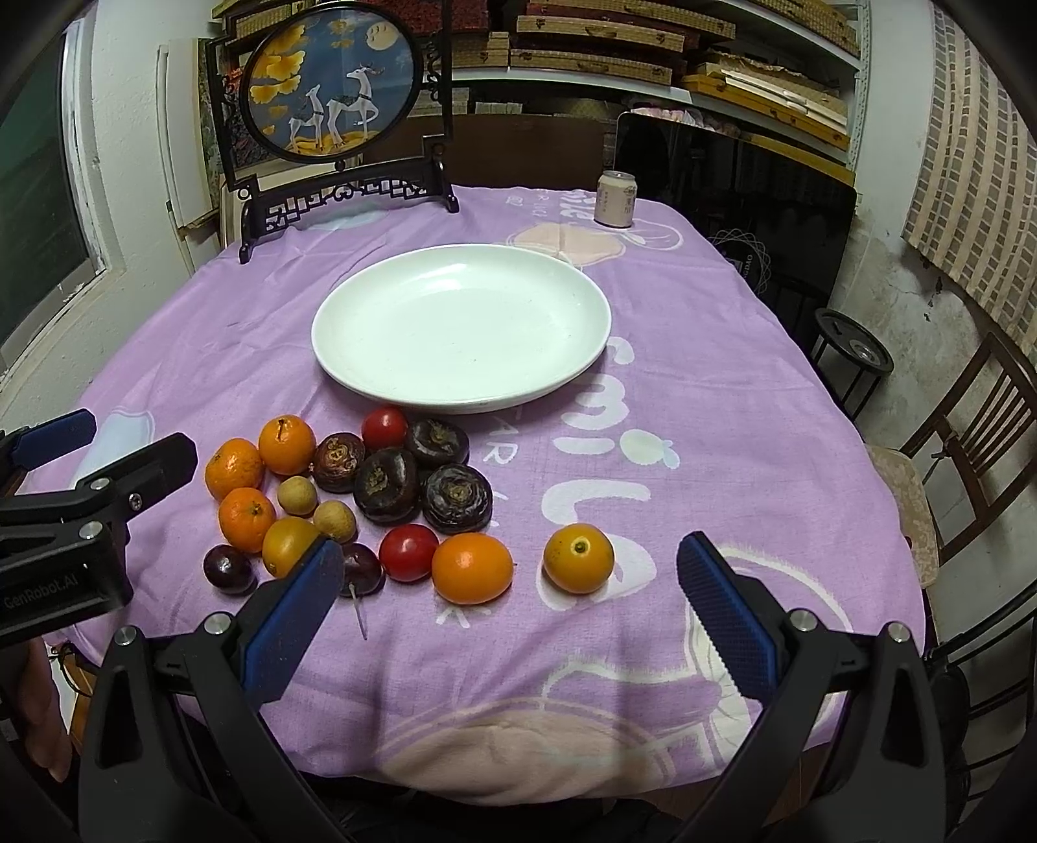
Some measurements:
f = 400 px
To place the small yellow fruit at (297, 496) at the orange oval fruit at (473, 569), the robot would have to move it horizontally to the right in the image.
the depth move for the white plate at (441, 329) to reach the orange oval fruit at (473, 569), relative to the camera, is closer
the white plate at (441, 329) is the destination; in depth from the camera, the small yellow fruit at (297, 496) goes farther
